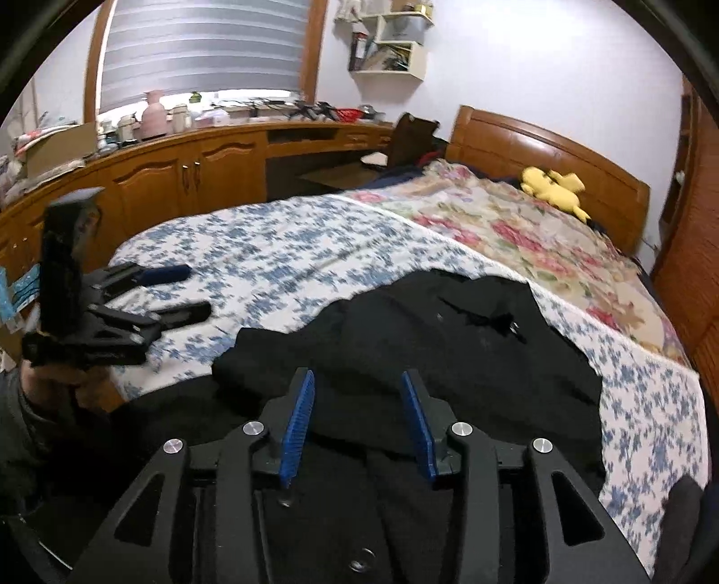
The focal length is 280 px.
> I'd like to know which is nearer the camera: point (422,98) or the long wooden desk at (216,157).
The long wooden desk at (216,157)
